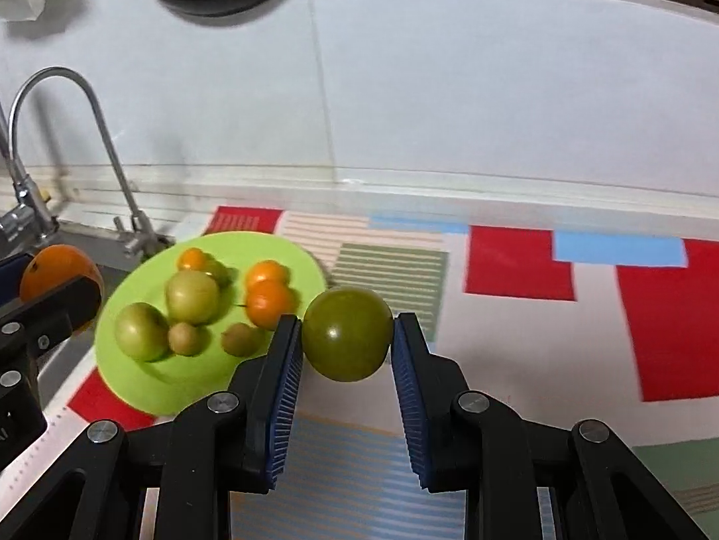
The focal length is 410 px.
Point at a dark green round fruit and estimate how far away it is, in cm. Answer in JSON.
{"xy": [346, 334], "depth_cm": 11.0}
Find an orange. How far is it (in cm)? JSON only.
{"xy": [55, 270], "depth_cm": 13.7}
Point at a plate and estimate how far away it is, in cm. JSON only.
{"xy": [298, 259], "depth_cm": 38.0}
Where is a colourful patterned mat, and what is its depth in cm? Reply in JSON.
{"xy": [672, 329], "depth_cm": 26.3}
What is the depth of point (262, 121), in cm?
42.9
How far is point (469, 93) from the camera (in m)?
0.349
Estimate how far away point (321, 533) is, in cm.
18.9
